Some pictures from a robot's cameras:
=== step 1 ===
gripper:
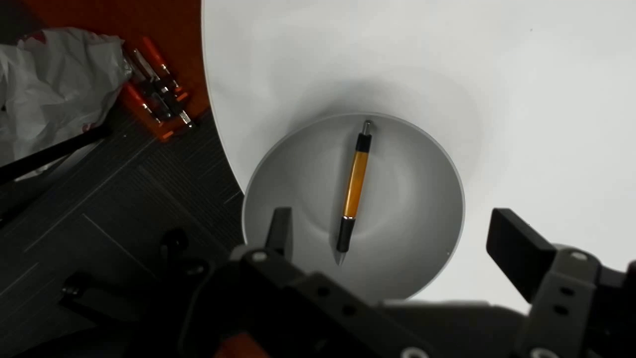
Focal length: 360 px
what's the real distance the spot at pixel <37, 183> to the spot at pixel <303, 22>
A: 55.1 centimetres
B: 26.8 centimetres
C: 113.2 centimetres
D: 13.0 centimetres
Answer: C
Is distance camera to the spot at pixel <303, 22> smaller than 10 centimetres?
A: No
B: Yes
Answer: A
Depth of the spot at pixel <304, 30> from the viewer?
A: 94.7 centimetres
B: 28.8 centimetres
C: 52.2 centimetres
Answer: B
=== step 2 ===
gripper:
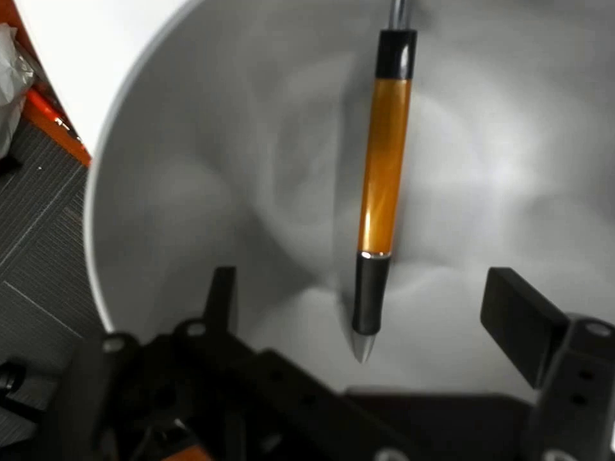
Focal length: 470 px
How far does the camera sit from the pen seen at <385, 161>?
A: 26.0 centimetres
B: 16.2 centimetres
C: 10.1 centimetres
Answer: B
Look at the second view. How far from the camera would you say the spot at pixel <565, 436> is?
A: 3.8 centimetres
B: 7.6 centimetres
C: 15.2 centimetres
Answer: B
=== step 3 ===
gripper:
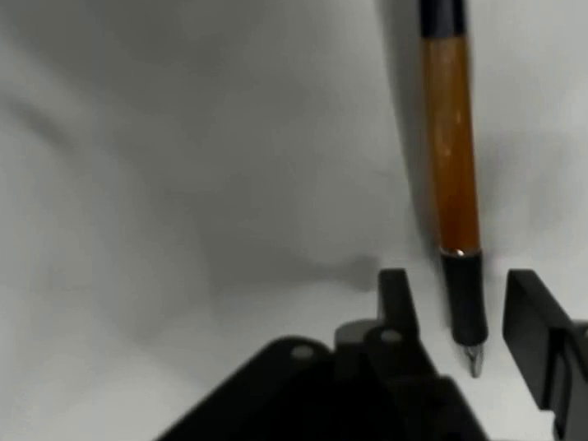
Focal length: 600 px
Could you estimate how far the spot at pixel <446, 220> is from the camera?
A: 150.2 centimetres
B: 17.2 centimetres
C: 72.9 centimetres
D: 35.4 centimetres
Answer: B
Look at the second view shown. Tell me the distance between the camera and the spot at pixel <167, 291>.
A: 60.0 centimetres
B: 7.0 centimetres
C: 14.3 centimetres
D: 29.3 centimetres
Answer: C
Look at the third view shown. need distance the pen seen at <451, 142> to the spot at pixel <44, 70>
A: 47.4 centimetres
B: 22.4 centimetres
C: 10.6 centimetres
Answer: C
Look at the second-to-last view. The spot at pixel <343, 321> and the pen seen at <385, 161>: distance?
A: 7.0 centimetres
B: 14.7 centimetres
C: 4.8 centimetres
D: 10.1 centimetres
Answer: A
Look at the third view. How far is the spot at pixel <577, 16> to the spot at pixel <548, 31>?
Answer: 0.9 centimetres
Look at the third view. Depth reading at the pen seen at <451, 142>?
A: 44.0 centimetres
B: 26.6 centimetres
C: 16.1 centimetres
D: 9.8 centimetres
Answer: C
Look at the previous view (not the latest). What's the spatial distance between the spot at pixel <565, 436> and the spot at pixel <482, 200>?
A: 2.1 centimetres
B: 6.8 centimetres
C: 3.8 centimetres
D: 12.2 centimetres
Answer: D
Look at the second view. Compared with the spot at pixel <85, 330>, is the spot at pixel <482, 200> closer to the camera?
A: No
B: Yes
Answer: B
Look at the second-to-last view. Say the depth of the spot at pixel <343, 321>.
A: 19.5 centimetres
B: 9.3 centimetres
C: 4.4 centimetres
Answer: A
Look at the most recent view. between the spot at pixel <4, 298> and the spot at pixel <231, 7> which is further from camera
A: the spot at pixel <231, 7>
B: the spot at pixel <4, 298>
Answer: B
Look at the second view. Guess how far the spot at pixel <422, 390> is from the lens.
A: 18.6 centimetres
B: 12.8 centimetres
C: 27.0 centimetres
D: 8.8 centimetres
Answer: A
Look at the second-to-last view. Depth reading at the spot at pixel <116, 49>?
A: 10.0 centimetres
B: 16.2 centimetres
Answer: B
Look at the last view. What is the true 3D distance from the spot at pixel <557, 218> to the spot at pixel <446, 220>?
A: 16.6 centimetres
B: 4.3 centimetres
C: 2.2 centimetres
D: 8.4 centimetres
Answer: B
